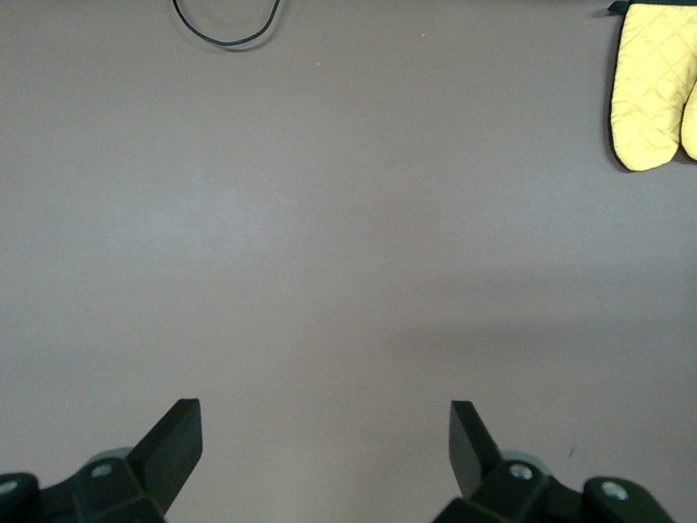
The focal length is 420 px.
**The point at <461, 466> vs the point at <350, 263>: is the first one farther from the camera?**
no

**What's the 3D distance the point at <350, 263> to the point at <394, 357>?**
15.4 centimeters

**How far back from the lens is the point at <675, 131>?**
59.2 centimeters

